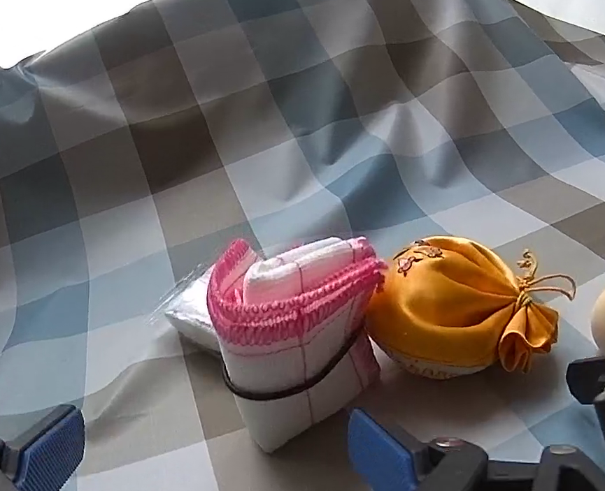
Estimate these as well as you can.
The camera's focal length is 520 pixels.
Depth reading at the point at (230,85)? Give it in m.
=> The point at (230,85) has a depth from the camera of 0.43 m.
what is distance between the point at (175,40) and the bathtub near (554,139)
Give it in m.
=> This photo doesn't show any bathtub.
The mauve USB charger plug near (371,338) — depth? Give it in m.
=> I don't see the mauve USB charger plug anywhere in the frame.
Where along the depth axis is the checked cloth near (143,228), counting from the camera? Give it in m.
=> From the lens, the checked cloth near (143,228) is about 0.39 m away.
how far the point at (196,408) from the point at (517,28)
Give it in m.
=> In the real scene, the point at (196,408) and the point at (517,28) are separated by 0.49 m, point to point.
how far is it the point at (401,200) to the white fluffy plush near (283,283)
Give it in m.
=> There isn't a white fluffy plush in this view.
